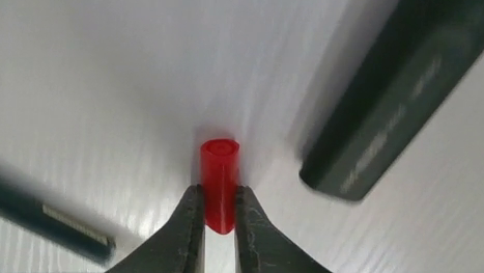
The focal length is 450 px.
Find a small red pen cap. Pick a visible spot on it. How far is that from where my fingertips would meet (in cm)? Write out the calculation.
Where the fingertips would meet: pixel (221, 194), depth ≈ 14.9 cm
Small red pen cap: pixel (219, 151), depth ≈ 13.6 cm
Ahead = object depth - fingertip depth = 13.6 - 14.9 = -1.3 cm
Right of the fingertips ≈ -0.1 cm
Down from the fingertips ≈ -1.5 cm
Total distance = sqrt(ahead^2 + right^2 + down^2) = sqrt((-1.3)^2 + (-0.1)^2 + (-1.5)^2) = 2.0 cm
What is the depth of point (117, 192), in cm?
15.1
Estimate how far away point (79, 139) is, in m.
0.139
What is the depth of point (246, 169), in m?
0.146
